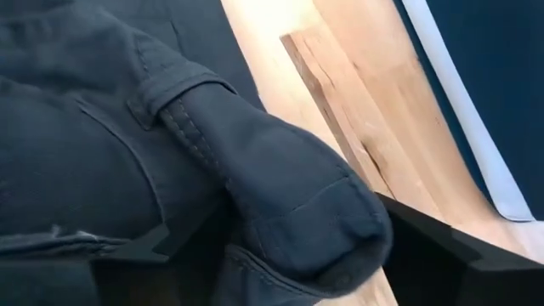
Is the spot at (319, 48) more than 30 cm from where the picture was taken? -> No
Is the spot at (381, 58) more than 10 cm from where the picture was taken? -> Yes
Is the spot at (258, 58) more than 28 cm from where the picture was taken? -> No
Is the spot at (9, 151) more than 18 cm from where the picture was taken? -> No
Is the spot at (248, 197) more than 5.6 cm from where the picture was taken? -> Yes
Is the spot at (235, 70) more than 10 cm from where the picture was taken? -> Yes
